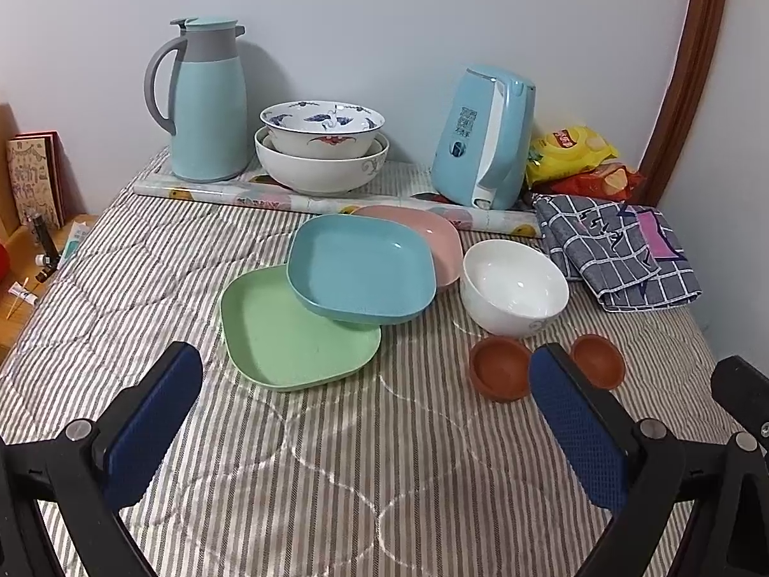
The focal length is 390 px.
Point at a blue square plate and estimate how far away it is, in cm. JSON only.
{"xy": [353, 269], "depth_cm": 40.1}
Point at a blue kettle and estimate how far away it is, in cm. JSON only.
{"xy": [208, 125], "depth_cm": 51.0}
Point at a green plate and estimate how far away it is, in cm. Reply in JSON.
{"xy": [279, 344], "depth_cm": 35.4}
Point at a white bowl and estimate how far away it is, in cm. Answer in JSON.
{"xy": [512, 290], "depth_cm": 42.8}
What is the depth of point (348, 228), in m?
0.428
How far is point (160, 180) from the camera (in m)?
0.522
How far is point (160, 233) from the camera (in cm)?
45.8
